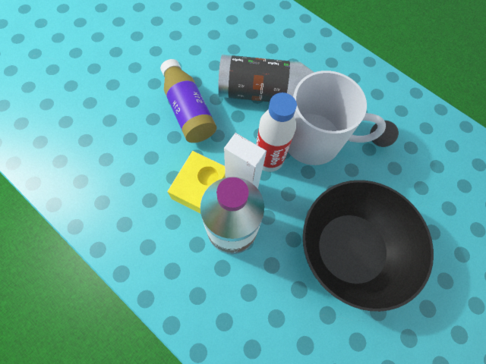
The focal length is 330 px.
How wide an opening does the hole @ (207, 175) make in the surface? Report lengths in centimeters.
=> Roughly 2.8 cm.
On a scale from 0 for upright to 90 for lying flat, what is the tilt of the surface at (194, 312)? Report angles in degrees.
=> Roughly 90°.
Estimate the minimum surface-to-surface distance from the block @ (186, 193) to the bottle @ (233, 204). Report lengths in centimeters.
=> Roughly 0.6 cm.
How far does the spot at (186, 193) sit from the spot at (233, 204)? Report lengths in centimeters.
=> Roughly 15.2 cm.
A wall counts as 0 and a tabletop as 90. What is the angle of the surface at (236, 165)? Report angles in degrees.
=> Roughly 0°.
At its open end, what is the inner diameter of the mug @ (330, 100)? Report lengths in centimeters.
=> Roughly 8.7 cm.
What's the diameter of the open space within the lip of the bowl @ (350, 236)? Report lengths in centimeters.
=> Roughly 15.4 cm.
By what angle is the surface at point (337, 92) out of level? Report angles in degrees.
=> Roughly 90°.
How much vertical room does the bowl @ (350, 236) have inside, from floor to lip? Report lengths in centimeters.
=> Roughly 5.4 cm.
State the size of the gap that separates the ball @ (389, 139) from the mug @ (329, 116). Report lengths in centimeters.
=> Roughly 1.1 cm.
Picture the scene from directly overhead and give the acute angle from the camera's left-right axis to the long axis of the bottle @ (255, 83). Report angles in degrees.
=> Roughly 5°.
